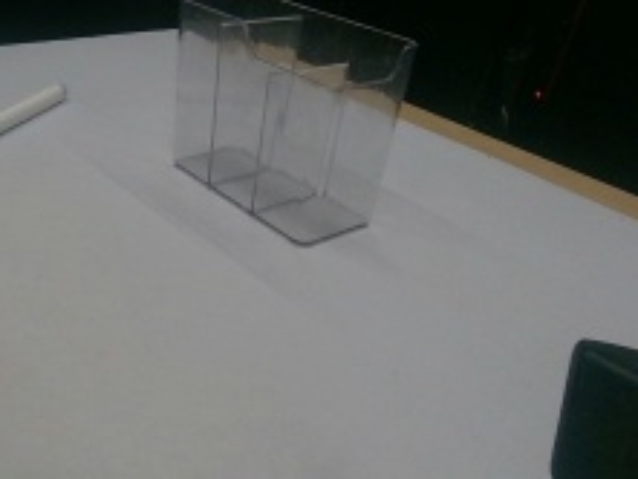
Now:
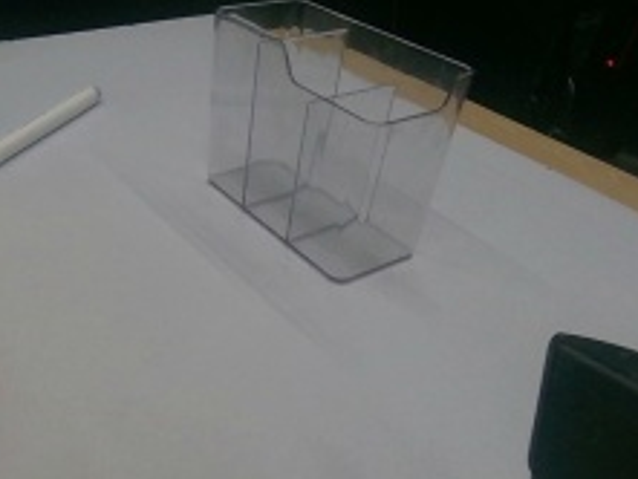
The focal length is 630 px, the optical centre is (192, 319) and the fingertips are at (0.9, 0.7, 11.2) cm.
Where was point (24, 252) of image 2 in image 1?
[0, 223]
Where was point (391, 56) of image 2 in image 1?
[341, 39]
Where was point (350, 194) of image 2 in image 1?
[308, 174]
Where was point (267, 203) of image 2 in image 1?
[231, 182]
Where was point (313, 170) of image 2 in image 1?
[273, 152]
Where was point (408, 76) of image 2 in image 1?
[357, 56]
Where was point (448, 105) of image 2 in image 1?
[396, 77]
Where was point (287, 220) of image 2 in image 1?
[251, 195]
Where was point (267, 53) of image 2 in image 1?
[227, 34]
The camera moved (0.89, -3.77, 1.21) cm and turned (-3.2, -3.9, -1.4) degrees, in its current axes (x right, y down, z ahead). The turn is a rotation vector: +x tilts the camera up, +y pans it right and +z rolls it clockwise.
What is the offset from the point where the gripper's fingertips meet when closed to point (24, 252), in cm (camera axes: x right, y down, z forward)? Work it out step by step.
In image 1: (0, 223)
Lens distortion: small
Corrected for the turn = (0, 223) rotated by (3.2, 3.9, 1.4) degrees = (47, 185)
Disparity in y = 185 − 252 = -67 px
Pixels from centre = 185 − 319 = -134 px
Depth = (focal length × move down − pixels from centre × move ahead) ÷ disparity = (630 × (-3.77) − (-134) × 1.21) ÷ (-67) = (-2375.1 − (-162.14)) ÷ (-67) = -2212.96 ÷ (-67) = 33.0 cm
Right of the camera = (x − centre x) × depth ÷ focal length = (24 − 192) × 33.0 ÷ 630 = -8.8 cm
Down from the camera = (y − centre y) × depth ÷ focal length = (252 − 319) × 33.0 ÷ 630 = -3.5 cm
From the fingertips = (right, down, depth) − fingertips = (-8.8, -3.5, 33.0) − (0.9, 0.7, 11.2) = (-9.7, -4.2, 21.8) cm
If I closed now, would that point be between the fingertips? no
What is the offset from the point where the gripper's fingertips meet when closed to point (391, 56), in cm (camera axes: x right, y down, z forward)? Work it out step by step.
In image 1: (341, 39)
Lens distortion: small
Corrected for the turn = (341, 39) rotated by (3.2, 3.9, 1.4) degrees = (399, -6)
Disparity in y = -6 − 56 = -62 px
Pixels from centre = -6 − 319 = -325 px
Depth = (focal length × move down − pixels from centre × move ahead) ÷ disparity = (630 × (-3.77) − (-325) × 1.21) ÷ (-62) = (-2375.1 − (-393.25)) ÷ (-62) = -1981.85 ÷ (-62) = 32.0 cm
Right of the camera = (x − centre x) × depth ÷ focal length = (391 − 192) × 32.0 ÷ 630 = 10.1 cm
Down from the camera = (y − centre y) × depth ÷ focal length = (56 − 319) × 32.0 ÷ 630 = -13.4 cm
From the fingertips = (right, down, depth) − fingertips = (10.1, -13.4, 32.0) − (0.9, 0.7, 11.2) = (9.2, -14.1, 20.8) cm
If I closed now, would that point be between the fingertips? no
